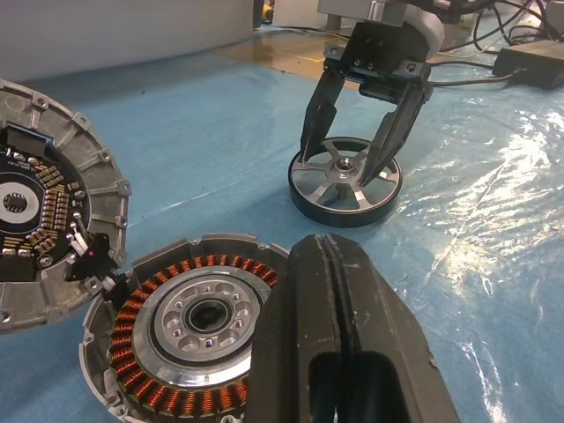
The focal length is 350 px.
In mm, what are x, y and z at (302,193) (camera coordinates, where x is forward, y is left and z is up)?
(254, -16, 15)

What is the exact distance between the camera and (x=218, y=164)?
12.49 inches

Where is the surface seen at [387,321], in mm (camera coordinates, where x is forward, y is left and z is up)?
(63, -20, -20)

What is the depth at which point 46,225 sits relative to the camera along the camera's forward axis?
0.441 ft

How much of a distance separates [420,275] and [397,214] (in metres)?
0.06

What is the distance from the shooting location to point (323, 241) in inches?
3.56

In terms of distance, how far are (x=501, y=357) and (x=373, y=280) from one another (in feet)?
0.44

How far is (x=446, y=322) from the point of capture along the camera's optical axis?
0.579 ft

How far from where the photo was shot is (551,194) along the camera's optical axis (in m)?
0.28

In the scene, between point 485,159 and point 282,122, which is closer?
point 485,159

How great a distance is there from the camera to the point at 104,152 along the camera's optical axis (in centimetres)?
15.8

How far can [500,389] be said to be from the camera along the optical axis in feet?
0.49

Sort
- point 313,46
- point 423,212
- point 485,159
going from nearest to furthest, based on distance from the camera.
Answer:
1. point 423,212
2. point 485,159
3. point 313,46

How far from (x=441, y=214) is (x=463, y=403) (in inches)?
5.65

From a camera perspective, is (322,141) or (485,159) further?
(485,159)

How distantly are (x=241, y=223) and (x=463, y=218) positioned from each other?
0.16 metres

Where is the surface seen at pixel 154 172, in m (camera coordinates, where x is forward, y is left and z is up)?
(0.303, 0.111, 0.036)

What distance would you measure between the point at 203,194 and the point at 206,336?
0.16 m

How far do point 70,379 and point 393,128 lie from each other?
22.3 centimetres

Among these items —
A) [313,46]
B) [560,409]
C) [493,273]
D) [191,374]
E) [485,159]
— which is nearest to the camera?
[191,374]

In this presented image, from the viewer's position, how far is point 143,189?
28.1 centimetres

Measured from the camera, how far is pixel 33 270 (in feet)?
0.42

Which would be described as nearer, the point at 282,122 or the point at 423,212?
the point at 423,212
